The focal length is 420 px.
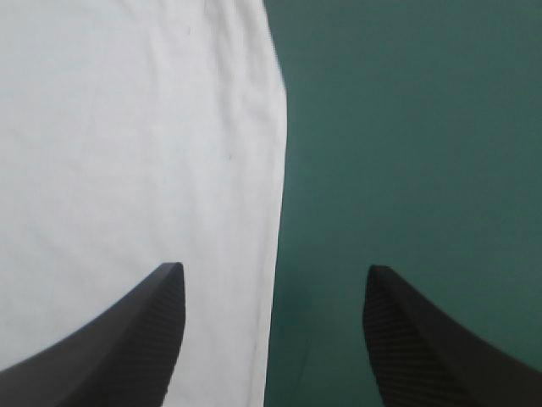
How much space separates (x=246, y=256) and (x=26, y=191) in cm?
17.3

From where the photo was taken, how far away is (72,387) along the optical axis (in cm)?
6.3

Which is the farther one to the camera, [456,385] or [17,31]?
[17,31]

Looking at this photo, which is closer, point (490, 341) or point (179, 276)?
point (179, 276)

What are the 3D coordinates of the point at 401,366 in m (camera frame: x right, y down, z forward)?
(0.029, 0.040, 0.093)

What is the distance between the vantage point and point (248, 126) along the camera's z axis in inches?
13.22

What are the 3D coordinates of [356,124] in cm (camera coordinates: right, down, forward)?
(7.0, -4.8, 33.8)

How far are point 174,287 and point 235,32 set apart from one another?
0.931ft

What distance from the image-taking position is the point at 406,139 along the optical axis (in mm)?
336

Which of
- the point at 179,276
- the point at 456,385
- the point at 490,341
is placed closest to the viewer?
the point at 456,385

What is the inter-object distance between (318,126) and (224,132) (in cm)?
7.6

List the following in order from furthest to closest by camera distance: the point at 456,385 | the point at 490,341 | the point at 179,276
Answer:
the point at 490,341, the point at 179,276, the point at 456,385

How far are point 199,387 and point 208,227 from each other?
0.11 metres

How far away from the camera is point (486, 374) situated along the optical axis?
0.227ft

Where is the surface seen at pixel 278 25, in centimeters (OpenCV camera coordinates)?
(0.7, -13.2, 35.1)

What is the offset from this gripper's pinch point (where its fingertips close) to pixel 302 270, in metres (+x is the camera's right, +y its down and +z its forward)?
(0.024, 0.034, 0.195)

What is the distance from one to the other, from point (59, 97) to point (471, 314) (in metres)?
0.36

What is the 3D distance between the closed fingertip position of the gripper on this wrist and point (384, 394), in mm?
38

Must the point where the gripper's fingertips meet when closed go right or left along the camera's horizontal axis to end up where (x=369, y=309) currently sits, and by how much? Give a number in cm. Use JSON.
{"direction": "right", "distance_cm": 2.6}

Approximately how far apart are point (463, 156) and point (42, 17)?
35.9 centimetres

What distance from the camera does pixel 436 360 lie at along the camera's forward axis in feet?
0.25

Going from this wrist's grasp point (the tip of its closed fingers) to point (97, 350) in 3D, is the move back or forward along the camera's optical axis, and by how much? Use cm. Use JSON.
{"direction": "back", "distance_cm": 4.7}

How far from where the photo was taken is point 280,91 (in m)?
0.34

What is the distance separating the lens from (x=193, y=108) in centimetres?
33.7

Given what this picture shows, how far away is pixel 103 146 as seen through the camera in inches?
12.91

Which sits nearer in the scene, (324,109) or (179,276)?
(179,276)

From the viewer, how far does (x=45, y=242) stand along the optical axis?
1.024 feet
